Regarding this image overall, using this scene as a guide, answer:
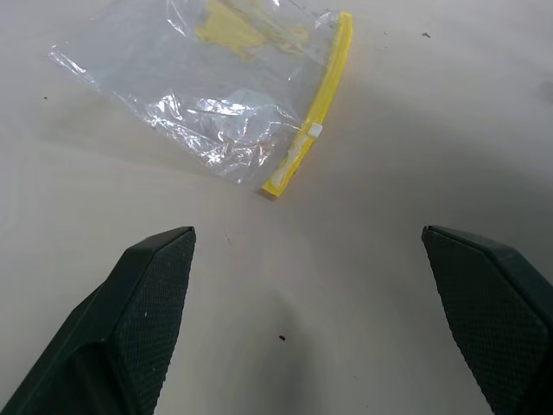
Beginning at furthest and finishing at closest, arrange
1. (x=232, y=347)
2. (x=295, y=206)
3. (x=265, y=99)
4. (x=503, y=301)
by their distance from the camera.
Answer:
(x=265, y=99)
(x=295, y=206)
(x=232, y=347)
(x=503, y=301)

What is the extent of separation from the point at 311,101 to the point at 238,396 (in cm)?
16.6

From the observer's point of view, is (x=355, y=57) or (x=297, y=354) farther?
(x=355, y=57)

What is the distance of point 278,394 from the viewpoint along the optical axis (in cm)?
11.6

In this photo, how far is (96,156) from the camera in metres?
0.171

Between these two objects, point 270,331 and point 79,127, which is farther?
point 79,127

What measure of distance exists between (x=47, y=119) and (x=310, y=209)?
15.0 centimetres

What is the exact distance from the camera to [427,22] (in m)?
0.292

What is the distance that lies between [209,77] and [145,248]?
0.535 feet

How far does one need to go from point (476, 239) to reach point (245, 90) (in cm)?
16.5

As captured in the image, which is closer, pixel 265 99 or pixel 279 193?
pixel 279 193

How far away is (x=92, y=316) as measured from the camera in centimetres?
6.0

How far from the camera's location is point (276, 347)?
0.412ft

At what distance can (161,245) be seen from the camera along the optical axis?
0.078 m

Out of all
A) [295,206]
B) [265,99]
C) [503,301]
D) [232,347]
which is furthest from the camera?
[265,99]

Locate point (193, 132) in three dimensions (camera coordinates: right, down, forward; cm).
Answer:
(-4.5, -4.2, 18.3)

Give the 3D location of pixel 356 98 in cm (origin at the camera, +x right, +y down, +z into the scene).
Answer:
(5.0, -7.2, 21.7)

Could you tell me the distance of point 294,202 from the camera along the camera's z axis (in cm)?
16.6

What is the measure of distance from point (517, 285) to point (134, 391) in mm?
74

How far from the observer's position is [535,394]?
0.059 meters

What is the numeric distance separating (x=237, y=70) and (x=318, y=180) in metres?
0.100

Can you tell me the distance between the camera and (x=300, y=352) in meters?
0.126

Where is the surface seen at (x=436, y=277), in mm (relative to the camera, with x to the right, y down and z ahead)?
(44, 18, 94)
